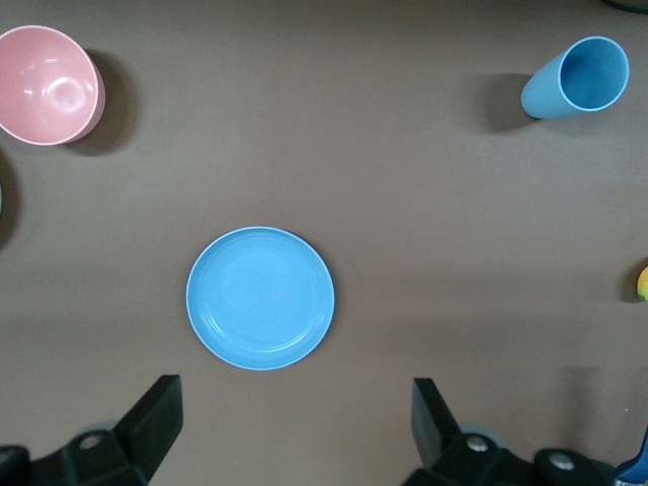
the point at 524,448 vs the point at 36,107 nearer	The point at 36,107
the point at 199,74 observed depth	510 mm
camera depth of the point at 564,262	549 mm
